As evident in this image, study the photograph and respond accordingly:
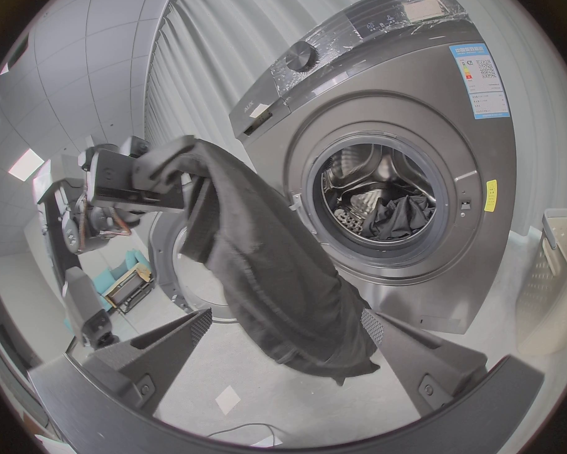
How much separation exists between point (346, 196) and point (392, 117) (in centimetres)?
48.0

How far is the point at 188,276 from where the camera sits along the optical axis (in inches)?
15.32

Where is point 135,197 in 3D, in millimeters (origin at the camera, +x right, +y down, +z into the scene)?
(-138, -28, 116)

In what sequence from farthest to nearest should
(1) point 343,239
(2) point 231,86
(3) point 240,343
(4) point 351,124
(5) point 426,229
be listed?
(2) point 231,86 → (3) point 240,343 → (1) point 343,239 → (5) point 426,229 → (4) point 351,124

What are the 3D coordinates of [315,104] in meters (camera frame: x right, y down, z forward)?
(0.060, -0.230, 0.254)

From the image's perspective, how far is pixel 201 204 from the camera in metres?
0.106

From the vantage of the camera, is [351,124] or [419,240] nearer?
[351,124]

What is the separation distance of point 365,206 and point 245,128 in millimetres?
523

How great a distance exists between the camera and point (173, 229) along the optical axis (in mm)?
351

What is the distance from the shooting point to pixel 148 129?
2.323 meters

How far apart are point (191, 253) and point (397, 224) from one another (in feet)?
1.564

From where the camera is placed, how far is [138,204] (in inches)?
4.62

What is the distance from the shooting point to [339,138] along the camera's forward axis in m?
0.274

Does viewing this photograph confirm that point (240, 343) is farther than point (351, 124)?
Yes

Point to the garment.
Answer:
[277, 271]

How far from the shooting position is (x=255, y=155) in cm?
43.8

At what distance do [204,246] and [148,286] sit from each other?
112.79 inches

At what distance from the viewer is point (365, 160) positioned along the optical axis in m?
0.514
